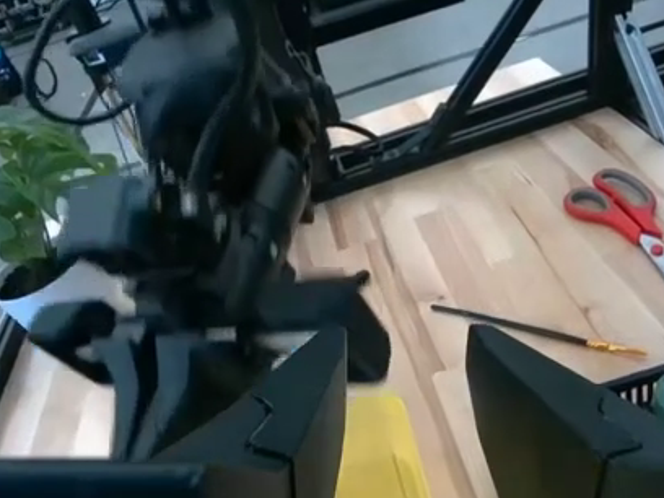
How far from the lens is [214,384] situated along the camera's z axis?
22.4 centimetres

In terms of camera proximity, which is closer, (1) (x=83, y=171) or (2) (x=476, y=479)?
(2) (x=476, y=479)

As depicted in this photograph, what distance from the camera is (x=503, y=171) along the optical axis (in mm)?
576

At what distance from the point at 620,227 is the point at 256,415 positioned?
0.48m

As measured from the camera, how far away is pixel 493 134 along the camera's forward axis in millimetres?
614

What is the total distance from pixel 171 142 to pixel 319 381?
0.20 metres

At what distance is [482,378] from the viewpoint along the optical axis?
0.308 feet

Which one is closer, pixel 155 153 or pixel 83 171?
pixel 155 153

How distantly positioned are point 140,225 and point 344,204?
0.41m

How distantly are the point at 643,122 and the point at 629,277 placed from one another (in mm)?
241

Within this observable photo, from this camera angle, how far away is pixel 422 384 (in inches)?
16.02

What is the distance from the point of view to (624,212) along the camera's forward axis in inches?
18.65

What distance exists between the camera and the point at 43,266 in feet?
1.72

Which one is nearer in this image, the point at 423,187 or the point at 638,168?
the point at 638,168

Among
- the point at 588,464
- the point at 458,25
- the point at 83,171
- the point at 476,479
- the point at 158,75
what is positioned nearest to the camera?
the point at 588,464

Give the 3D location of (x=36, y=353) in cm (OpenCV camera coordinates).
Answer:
(-31.0, 11.1, 56.8)

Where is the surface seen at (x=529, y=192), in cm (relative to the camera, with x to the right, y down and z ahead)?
(20.6, -5.8, 53.7)

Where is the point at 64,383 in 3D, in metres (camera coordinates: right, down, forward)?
(-0.259, 0.131, 0.524)

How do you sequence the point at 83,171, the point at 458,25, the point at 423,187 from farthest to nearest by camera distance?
the point at 458,25 → the point at 423,187 → the point at 83,171

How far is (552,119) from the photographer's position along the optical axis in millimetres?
614

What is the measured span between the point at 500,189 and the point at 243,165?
0.36 meters

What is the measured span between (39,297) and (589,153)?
57.3cm

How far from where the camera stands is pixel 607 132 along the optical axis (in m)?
0.57
